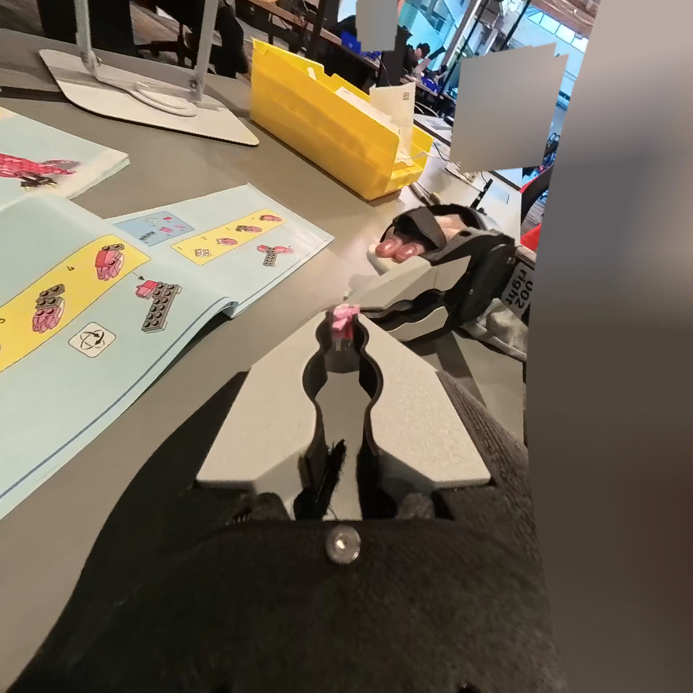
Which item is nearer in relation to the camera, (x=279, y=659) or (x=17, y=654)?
(x=279, y=659)

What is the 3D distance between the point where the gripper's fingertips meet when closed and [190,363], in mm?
106

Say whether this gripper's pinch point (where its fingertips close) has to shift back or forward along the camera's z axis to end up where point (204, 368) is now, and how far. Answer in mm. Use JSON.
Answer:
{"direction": "forward", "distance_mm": 31}

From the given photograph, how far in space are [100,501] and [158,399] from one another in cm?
5.2

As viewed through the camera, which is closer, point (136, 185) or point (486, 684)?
point (486, 684)

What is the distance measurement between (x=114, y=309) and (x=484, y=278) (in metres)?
0.25

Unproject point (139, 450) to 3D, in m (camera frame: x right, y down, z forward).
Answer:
(-0.102, 0.051, 0.143)

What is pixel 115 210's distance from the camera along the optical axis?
238 millimetres

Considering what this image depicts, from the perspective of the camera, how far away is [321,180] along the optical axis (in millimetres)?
471

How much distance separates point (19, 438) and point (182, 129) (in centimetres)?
40.7

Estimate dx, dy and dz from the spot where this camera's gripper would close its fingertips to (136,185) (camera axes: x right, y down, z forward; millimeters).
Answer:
(-195, -135, 118)

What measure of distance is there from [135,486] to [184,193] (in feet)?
1.04

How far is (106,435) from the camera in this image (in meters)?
0.14

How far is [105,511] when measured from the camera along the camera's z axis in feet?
0.41

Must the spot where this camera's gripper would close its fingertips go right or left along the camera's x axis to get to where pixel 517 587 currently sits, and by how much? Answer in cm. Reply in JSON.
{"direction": "right", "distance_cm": 2.6}

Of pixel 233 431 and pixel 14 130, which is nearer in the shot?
pixel 233 431

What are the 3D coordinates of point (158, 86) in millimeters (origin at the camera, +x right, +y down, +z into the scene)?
(-264, -365, 409)

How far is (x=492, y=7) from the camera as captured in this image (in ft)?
15.42

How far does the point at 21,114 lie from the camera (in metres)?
0.27

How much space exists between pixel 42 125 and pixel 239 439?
385 millimetres

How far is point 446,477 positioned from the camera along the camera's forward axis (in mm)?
65

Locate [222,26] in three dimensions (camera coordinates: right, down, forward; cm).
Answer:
(-91.2, -235.7, 214.4)

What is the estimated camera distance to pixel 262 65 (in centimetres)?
45.2

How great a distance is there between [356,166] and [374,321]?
37.6 cm

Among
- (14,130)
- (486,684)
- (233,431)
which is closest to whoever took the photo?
(486,684)

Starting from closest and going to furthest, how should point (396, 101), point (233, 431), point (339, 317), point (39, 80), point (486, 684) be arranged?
point (486, 684) → point (233, 431) → point (339, 317) → point (39, 80) → point (396, 101)

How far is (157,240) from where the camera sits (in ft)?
0.77
